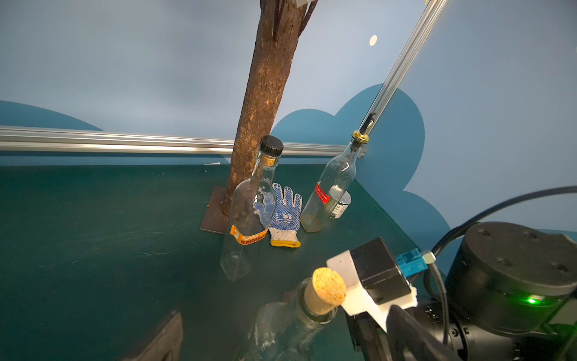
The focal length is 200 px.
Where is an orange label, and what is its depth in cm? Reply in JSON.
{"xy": [243, 239], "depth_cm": 30.7}
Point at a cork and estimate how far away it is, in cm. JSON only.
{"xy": [325, 291], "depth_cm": 13.7}
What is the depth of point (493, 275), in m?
0.139
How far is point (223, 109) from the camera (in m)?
0.533
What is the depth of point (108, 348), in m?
0.268
